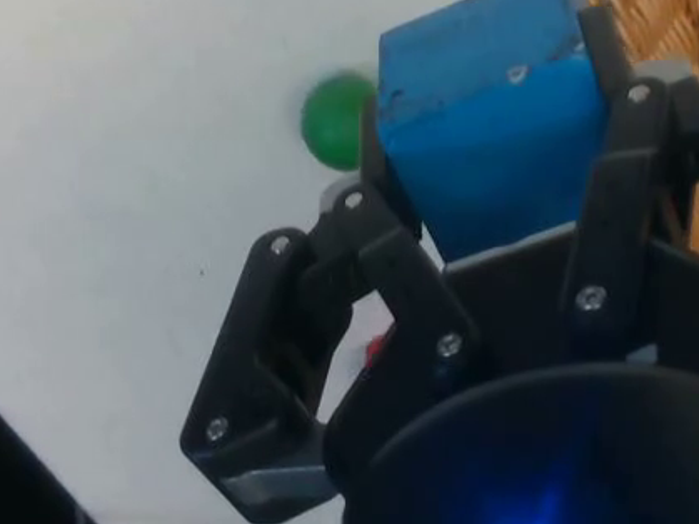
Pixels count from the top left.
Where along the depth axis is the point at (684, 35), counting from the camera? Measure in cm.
approximately 41.6 cm
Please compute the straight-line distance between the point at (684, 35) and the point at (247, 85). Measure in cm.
approximately 19.7 cm
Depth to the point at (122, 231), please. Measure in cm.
approximately 54.7 cm
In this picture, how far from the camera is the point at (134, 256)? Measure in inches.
approximately 22.0 in
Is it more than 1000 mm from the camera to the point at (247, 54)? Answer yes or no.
no
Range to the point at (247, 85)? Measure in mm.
approximately 479 mm
